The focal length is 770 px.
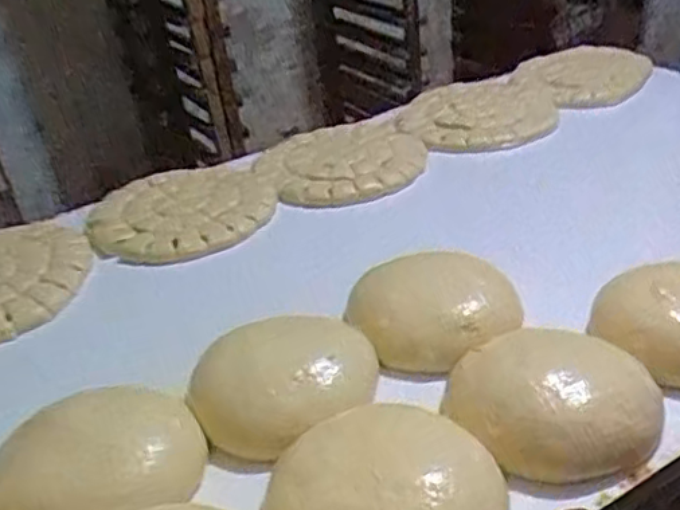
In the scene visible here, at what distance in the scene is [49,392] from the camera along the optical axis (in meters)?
1.174

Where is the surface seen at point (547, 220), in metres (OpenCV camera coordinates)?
(0.408, -0.068, 1.498)

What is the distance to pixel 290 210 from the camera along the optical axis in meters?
1.231

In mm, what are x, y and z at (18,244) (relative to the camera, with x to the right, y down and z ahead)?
(-481, -15, 1172)

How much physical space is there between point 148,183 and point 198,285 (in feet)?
0.760

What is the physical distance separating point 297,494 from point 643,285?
0.455 meters

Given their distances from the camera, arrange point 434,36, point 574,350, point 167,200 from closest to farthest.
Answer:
1. point 574,350
2. point 167,200
3. point 434,36

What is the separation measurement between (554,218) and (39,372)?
967 millimetres

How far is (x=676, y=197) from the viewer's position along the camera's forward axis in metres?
1.620

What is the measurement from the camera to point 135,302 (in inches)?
45.91

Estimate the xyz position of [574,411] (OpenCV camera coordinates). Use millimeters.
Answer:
(221, 148, 714)

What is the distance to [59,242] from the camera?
1.202 meters

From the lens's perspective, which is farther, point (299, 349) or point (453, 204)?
point (453, 204)

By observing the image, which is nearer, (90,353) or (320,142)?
(90,353)

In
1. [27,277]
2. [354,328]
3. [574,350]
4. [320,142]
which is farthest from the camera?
[320,142]

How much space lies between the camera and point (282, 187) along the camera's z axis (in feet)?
4.158

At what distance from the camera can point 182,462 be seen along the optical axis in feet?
2.478

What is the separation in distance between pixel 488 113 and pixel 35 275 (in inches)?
32.46

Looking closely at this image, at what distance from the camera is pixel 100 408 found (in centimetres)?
76.1

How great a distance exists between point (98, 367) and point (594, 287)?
99.4 cm

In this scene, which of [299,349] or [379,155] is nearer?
[299,349]

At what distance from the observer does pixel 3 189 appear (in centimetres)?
220.5

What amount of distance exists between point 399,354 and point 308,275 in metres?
0.474
